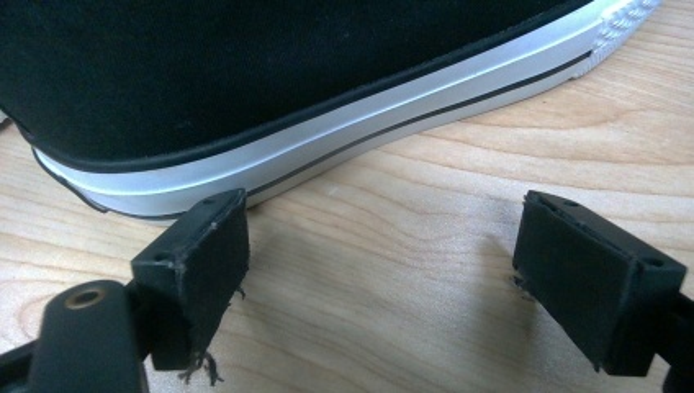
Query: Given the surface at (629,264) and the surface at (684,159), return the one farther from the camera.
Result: the surface at (684,159)
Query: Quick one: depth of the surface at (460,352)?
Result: 9.2cm
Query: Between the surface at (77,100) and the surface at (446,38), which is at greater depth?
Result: the surface at (446,38)
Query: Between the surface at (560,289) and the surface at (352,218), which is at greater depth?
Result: the surface at (352,218)
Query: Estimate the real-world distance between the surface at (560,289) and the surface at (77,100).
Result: 10.7cm
